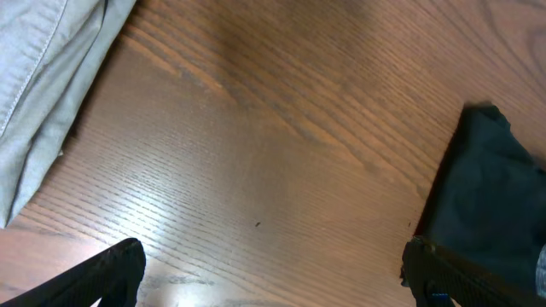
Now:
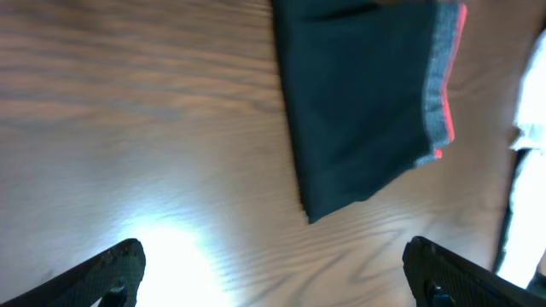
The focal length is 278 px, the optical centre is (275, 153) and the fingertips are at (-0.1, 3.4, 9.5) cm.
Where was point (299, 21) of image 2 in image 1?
[478, 145]
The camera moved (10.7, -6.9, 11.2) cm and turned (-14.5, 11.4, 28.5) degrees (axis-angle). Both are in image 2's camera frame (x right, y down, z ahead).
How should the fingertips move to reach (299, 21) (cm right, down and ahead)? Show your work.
In image 1: (478, 145)
Lens distortion: small
With the camera's turn undone = (478, 145) rotated by (14.5, -11.4, -28.5) degrees = (374, -2)
Disparity in x = 374 − 299 = 75 px
Pixels from centre = 374 − 275 = 99 px
Depth = (focal length × move right − pixels from centre × move ahead) ÷ disparity = (278 × 10.7 − 99 × 11.2) ÷ 75 = (2974.6 − 1108.8) ÷ 75 = 1865.8 ÷ 75 = 24.9 cm
Right of the camera = (x − centre x) × depth ÷ focal length = (299 − 275) × 24.9 ÷ 278 = 2.1 cm
Down from the camera = (y − centre y) × depth ÷ focal length = (21 − 153) × 24.9 ÷ 278 = -11.8 cm
From the fingertips = (right, down, depth) − fingertips = (2.1, -11.8, 24.9) − (-0.1, 3.4, 9.5) = (2.2, -15.2, 15.4) cm
If I closed now, would that point be between the fingertips? no
